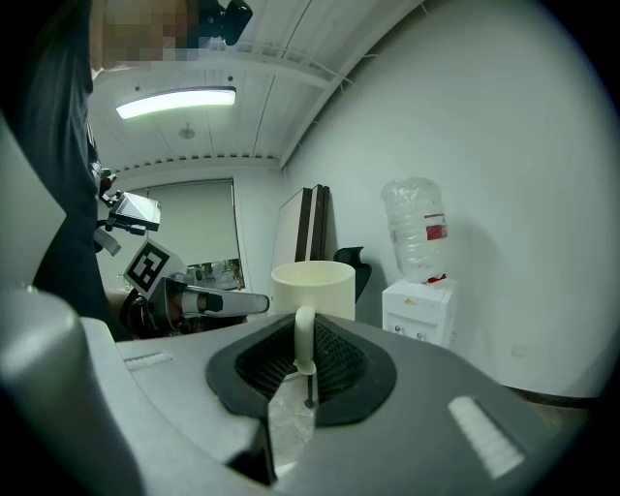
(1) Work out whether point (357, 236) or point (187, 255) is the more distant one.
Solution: Point (187, 255).
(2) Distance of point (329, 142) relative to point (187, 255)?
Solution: About 2.64 meters.
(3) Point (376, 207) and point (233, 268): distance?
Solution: About 2.33 meters.
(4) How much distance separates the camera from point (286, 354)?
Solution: About 0.09 meters.
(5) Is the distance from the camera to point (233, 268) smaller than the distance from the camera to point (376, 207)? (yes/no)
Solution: No.
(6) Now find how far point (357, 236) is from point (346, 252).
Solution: About 0.22 meters.
